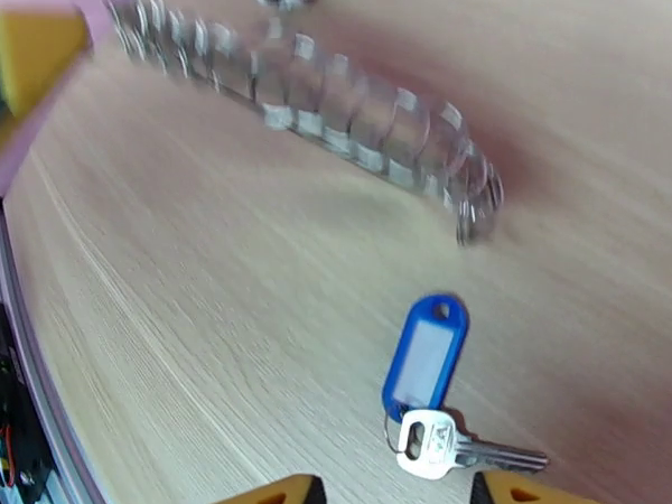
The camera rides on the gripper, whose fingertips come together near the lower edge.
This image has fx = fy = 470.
How far forward of the tool tip is the blue-tagged key located at (x=426, y=355), along the tool axis? A rough figure will do.
Something like 77mm.
In which direction and by how much should the end effector translate sideways to align with the blue-tagged key located at (x=426, y=355)? A rough figure will do.
Looks like 10mm right.
